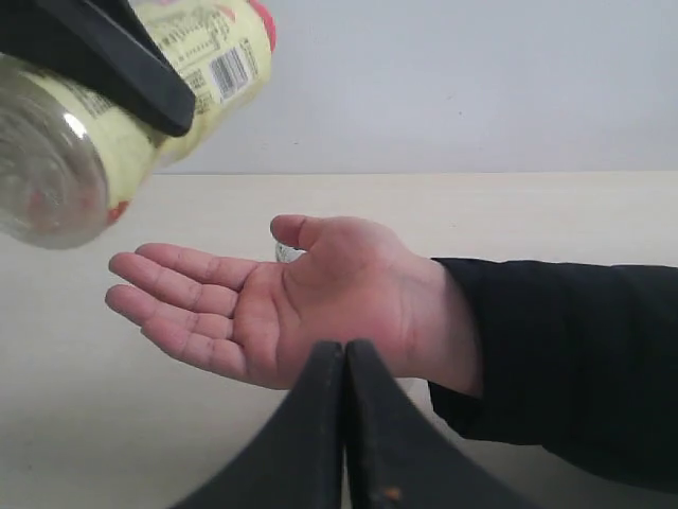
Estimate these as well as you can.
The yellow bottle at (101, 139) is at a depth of 136 millimetres.
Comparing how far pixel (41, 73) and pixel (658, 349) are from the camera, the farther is pixel (658, 349).
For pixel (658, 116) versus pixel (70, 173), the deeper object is pixel (658, 116).
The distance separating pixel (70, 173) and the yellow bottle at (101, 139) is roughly 12 millimetres.
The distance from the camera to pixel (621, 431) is 207 millimetres.
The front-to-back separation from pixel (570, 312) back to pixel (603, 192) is 408 millimetres.
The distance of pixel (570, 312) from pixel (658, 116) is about 533 millimetres.
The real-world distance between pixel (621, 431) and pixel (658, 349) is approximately 35 millimetres.
